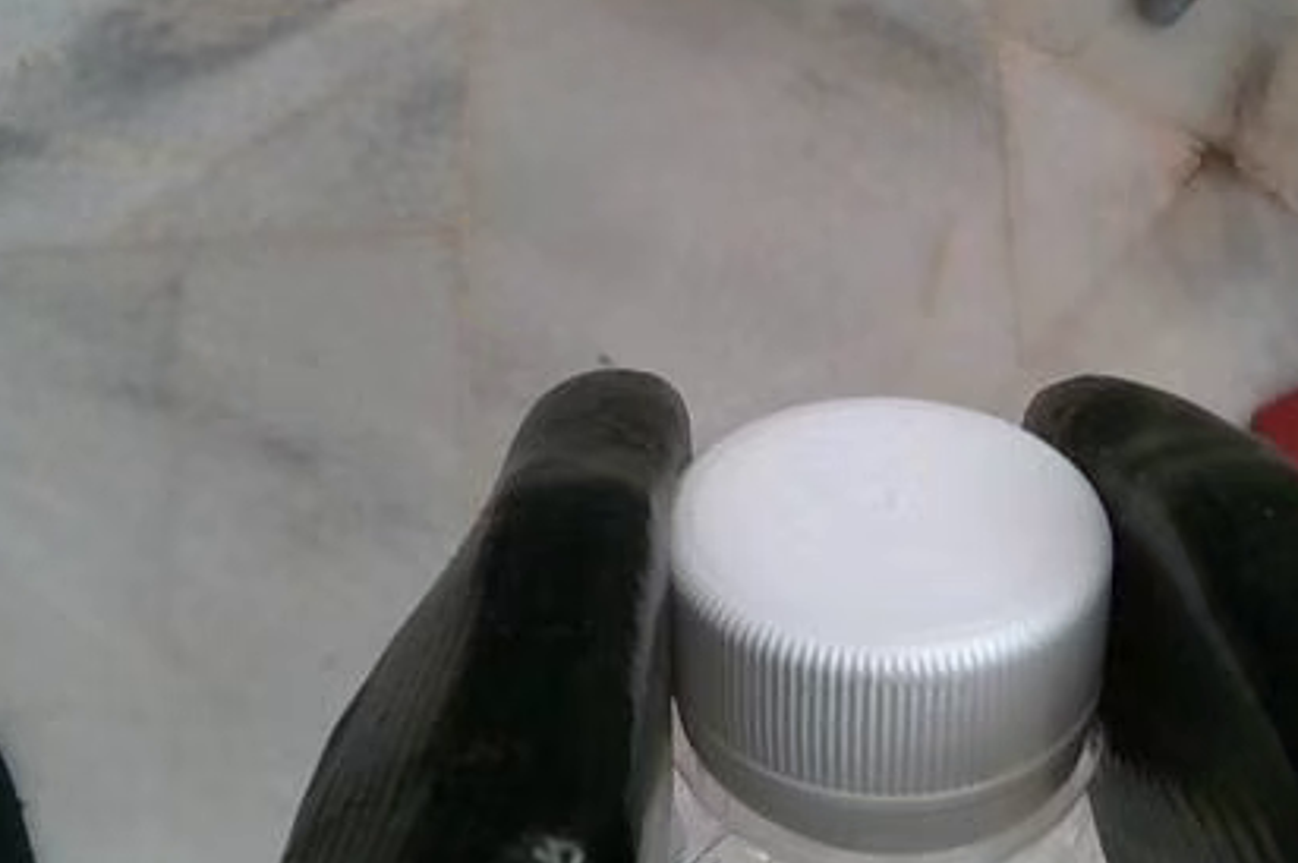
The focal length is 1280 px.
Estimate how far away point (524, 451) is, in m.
0.080
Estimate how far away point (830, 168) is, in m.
0.737
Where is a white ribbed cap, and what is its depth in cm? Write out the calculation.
Position in the image: (893, 565)
Opposite edges: (891, 401), (891, 848)
Span in pixels = 848 - 401 = 447 px
Physical span ~ 2.9 cm
Depth = focal length * physical span / span in pixels = 1280 * 2.9 / 447 = 8.3 cm
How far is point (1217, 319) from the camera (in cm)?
73.9
